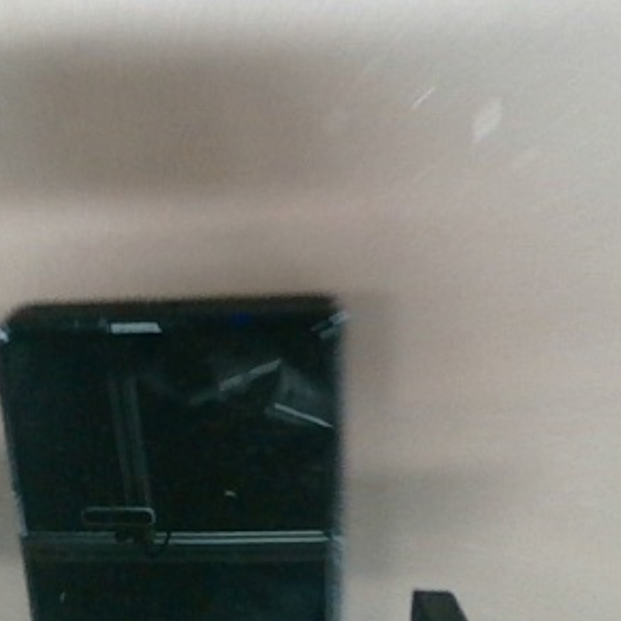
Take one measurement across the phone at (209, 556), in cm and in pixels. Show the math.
Real size ≈ 6.7 cm
Edge pixels: (24, 556), (338, 556)
Apparent size = 338 - 24 = 314 px
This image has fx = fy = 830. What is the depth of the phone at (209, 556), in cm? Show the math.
Distance from the camera = focal length * real size / apparent size = 830 * 6.7 / 314 = 17.7 cm
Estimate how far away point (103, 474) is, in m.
0.170
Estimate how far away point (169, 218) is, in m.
0.166
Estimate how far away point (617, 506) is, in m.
0.188
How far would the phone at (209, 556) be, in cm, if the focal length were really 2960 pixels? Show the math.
Distance from the camera = focal length * real size / apparent size = 2960 * 6.7 / 314 = 63.2 cm
